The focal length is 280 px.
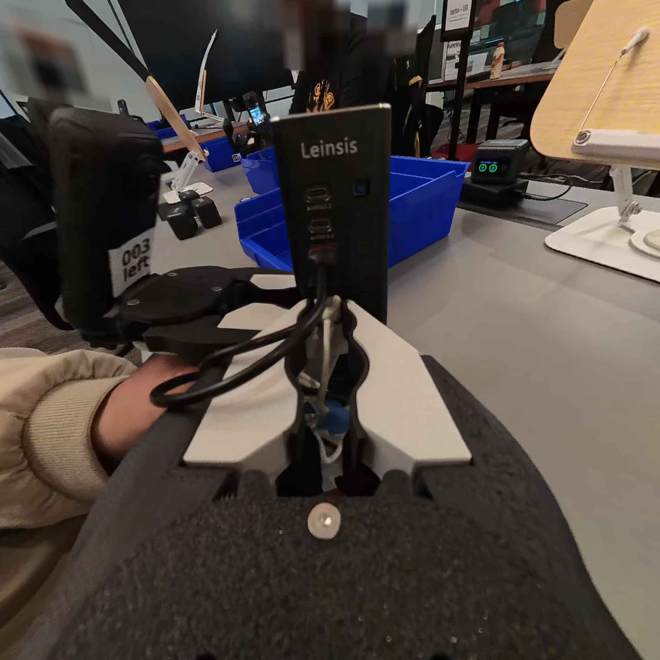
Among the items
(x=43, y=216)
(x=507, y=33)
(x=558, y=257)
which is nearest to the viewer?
(x=558, y=257)

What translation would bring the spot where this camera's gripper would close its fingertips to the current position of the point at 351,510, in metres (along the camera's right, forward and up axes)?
(0.005, -0.101, -0.048)

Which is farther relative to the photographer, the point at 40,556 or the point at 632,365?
the point at 632,365

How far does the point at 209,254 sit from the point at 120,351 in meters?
1.096

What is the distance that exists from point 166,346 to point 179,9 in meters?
3.974

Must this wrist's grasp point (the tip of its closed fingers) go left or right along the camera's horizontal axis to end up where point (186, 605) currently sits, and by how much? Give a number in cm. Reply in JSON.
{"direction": "left", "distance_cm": 2.0}

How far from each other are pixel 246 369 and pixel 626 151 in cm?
39.2

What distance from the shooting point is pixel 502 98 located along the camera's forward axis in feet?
6.944

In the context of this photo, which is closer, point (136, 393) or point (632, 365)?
point (136, 393)

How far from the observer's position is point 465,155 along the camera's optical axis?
2.190 meters

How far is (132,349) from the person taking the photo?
1330 millimetres

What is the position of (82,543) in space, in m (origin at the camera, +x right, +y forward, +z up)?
(-0.045, 0.050, -0.039)

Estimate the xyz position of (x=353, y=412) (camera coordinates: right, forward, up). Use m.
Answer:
(0.006, 0.075, -0.022)

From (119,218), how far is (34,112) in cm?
4.1

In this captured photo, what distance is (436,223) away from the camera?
1.369 feet

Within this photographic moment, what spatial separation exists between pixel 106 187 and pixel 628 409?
358 mm

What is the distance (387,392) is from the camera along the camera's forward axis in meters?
0.080

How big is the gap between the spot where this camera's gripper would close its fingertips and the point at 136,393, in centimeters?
12.6

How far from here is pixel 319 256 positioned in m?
0.138

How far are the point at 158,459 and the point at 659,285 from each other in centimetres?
46.4

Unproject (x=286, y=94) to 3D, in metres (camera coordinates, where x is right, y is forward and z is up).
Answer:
(-0.598, 3.779, 3.211)

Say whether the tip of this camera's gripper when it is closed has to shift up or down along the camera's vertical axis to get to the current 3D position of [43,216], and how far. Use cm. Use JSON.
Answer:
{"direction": "up", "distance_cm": 42.3}

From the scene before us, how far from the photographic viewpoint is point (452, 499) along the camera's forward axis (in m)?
0.056

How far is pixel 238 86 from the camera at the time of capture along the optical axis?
295.2cm

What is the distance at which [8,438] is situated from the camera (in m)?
0.159

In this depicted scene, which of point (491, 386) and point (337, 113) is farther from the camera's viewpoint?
point (491, 386)

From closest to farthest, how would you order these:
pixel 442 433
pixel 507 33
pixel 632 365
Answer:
pixel 442 433 → pixel 632 365 → pixel 507 33
